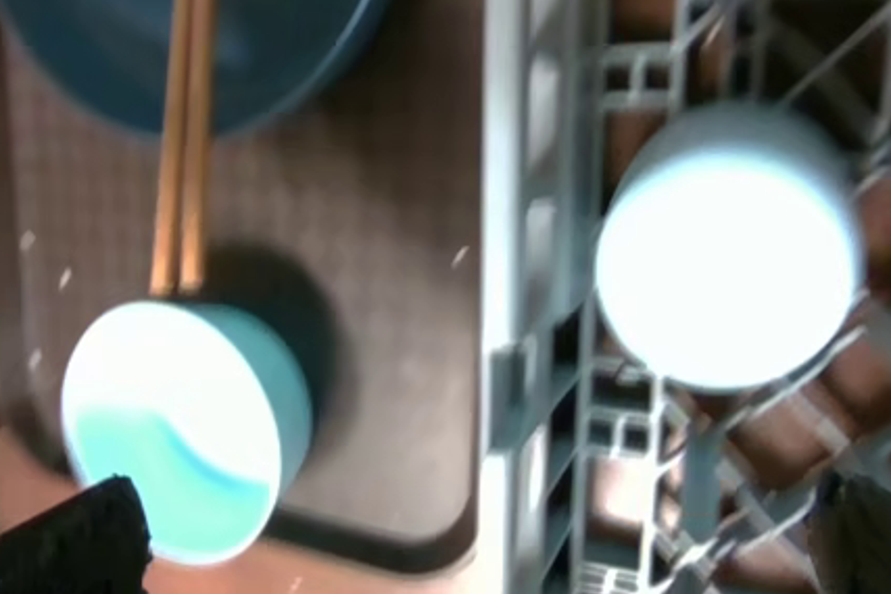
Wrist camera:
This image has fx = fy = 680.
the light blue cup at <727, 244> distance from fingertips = 0.087 metres
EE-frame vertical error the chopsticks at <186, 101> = 0.027 metres up
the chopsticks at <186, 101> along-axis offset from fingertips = 0.195 metres
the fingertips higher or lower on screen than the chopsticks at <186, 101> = lower
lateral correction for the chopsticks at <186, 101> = left
